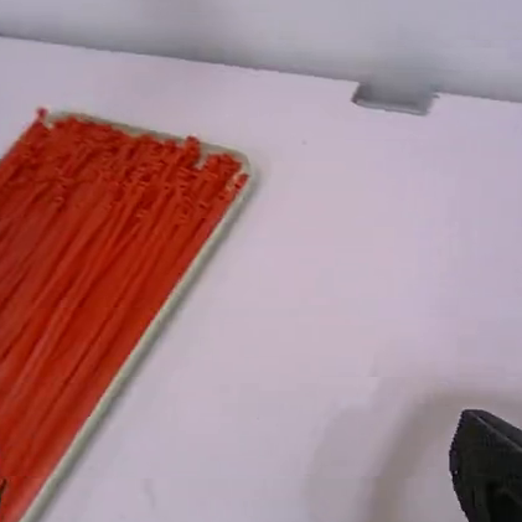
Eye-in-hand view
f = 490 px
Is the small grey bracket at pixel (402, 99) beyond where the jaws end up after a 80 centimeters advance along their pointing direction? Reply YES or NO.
NO
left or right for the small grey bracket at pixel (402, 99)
Right, judging by the image.
